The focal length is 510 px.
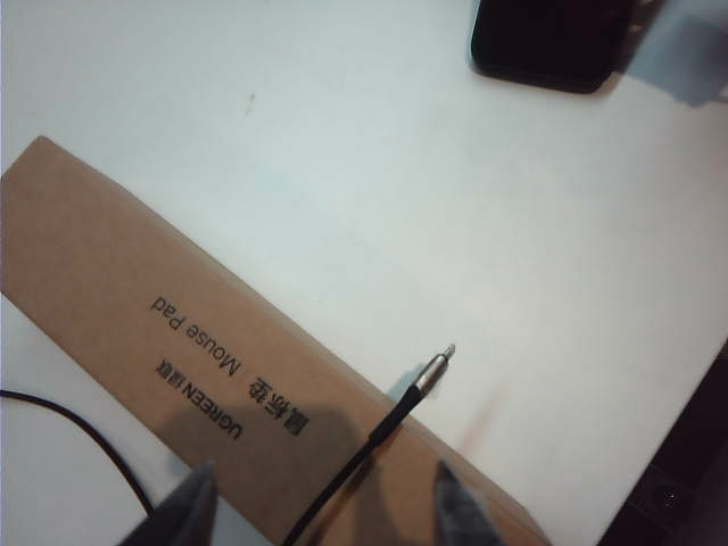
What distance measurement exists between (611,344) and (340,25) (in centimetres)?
24.9

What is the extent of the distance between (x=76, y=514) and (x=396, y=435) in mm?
190

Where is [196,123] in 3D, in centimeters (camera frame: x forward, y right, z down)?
(32.1, -11.0, -9.3)

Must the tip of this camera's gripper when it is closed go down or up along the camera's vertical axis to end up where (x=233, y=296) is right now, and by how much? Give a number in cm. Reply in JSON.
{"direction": "up", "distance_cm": 2.8}

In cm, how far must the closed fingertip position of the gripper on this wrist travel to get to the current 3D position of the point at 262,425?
12.4

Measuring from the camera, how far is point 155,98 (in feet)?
1.07

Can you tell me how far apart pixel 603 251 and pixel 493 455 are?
0.408ft

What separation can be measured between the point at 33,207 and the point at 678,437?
0.91 meters

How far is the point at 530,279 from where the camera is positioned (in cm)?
28.3

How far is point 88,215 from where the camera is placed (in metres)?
0.24

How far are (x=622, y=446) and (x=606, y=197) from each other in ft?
0.43

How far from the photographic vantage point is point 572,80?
0.981ft

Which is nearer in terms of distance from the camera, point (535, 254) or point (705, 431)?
point (535, 254)

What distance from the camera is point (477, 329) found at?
0.28 metres

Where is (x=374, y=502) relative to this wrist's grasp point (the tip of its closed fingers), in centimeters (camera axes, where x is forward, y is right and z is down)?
(10.6, 1.0, 5.1)

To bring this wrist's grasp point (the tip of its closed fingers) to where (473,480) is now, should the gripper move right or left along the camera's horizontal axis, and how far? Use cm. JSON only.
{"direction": "right", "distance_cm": 5.0}

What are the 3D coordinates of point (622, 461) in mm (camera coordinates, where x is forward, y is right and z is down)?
(259, 124, 93)

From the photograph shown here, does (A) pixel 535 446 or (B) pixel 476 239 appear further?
(B) pixel 476 239

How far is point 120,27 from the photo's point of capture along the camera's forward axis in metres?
0.34

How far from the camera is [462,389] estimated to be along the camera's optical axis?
27.3cm

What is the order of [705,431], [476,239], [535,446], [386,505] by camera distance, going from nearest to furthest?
[386,505] < [535,446] < [476,239] < [705,431]

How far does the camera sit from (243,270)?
297 mm

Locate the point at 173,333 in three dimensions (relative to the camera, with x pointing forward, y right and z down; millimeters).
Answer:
(222, -86, 25)

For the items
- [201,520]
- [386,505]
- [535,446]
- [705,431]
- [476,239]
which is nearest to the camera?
[201,520]

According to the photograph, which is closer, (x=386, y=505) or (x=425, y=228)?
(x=386, y=505)

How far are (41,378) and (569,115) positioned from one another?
33.6 cm

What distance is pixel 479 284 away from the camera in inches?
11.19
